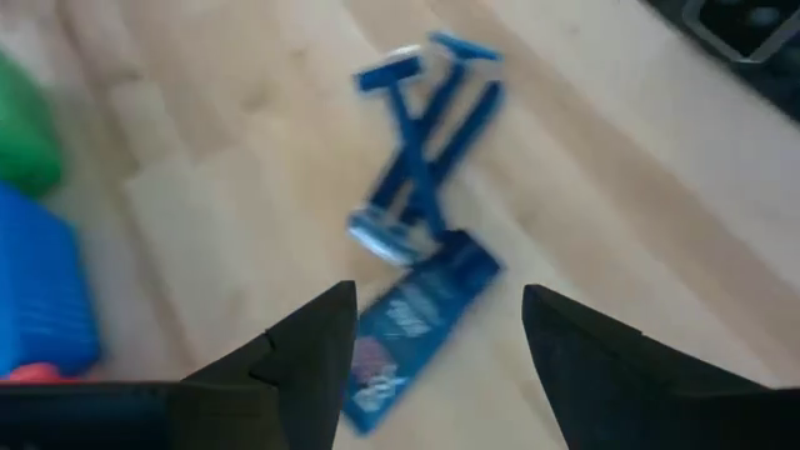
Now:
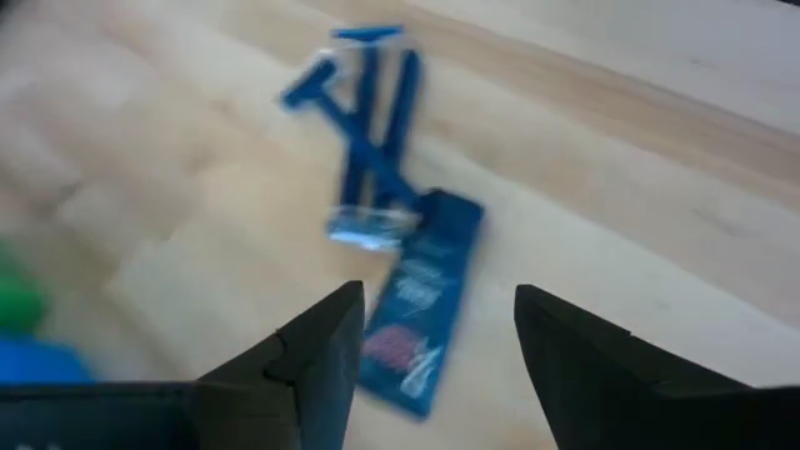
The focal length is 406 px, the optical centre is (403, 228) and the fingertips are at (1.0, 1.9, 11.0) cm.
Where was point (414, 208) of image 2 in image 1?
[436, 236]
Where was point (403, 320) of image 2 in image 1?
[383, 338]
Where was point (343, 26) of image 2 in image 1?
[447, 33]
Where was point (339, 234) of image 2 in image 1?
[357, 230]
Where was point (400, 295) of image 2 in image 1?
[389, 313]
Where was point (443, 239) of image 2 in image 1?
[451, 280]
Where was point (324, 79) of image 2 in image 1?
[404, 76]
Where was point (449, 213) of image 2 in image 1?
[467, 258]
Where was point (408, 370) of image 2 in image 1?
[368, 385]
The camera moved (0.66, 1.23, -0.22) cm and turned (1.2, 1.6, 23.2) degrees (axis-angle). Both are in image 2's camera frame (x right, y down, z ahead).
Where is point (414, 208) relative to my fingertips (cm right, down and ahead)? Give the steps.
In image 1: (436, 236)
Lens distortion: small
With the camera's turn undone = (436, 236) rotated by (-1.2, -1.6, -23.2) degrees = (427, 233)
Shift in y = 233 − 208 = 25 px
Pixels from centre = 233 − 228 = 5 px
Depth = (focal length × move down − pixels from centre × move ahead) / shift = (406 × 1.23 − 5 × (-0.22)) / 25 = (499.38 − (-1.1)) / 25 = 500.48 / 25 = 20.0 cm
Right of the camera = (x − centre x) × depth / focal length = (414 − 403) × 20.0 / 406 = 0.5 cm
Down from the camera = (y − centre y) × depth / focal length = (208 − 228) × 20.0 / 406 = -1.0 cm
Offset = (right, down, depth) − fingertips = (0.5, -1.0, 20.0) − (1.0, 1.9, 11.0) = (-0.5, -2.9, 9.0) cm
If I closed now, would that point be between the fingertips? no
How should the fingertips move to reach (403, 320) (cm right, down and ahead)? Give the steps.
In image 1: (383, 338)
Lens distortion: small
With the camera's turn undone = (383, 338) rotated by (-1.2, -1.6, -23.2) degrees = (419, 348)
Shift in y = 348 − 320 = 28 px
Pixels from centre = 348 − 228 = 120 px
Depth = (focal length × move down − pixels from centre × move ahead) / shift = (406 × 1.23 − 120 × (-0.22)) / 28 = (499.38 − (-26.4)) / 28 = 525.78 / 28 = 18.8 cm
Right of the camera = (x − centre x) × depth / focal length = (403 − 403) × 18.8 / 406 = 0.0 cm
Down from the camera = (y − centre y) × depth / focal length = (320 − 228) × 18.8 / 406 = 4.3 cm
Offset = (right, down, depth) − fingertips = (0.0, 4.3, 18.8) − (1.0, 1.9, 11.0) = (-1.0, 2.4, 7.8) cm
If I closed now, would that point be between the fingertips? no
